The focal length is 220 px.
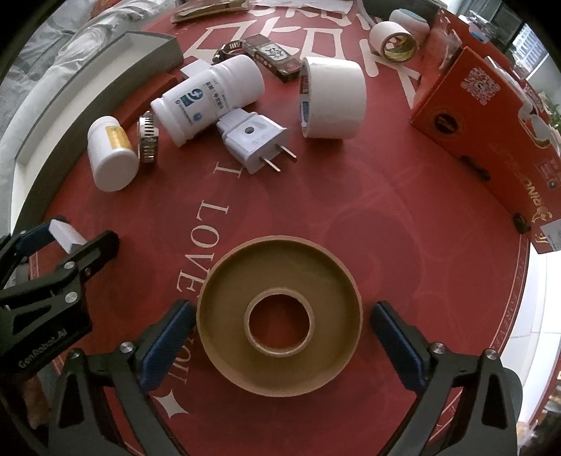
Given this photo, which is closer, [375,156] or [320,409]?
[320,409]

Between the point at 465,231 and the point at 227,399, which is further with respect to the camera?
the point at 465,231

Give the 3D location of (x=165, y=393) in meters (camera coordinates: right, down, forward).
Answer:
(-0.078, 0.102, 0.100)

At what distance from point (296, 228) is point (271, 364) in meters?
0.07

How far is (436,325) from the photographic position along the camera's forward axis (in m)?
0.11

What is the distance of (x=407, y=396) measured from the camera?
0.330 ft

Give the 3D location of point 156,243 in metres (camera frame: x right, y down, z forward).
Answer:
(-0.078, 0.002, 0.118)

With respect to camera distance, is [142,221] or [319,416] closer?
[319,416]

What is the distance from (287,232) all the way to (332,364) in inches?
2.99

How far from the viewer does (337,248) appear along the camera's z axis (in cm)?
11.9

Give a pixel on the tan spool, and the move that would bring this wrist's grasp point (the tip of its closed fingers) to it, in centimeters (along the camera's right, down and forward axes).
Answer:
[281, 316], offset (-0.2, 0.5, -1.7)

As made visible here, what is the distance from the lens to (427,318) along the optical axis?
0.11 metres

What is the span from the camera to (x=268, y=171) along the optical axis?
0.13 metres

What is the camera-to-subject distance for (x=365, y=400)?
0.10 meters

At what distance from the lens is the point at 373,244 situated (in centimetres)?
11.9

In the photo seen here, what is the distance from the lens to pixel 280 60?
0.13 metres

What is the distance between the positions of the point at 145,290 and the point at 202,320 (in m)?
0.05

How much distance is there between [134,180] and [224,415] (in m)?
0.17
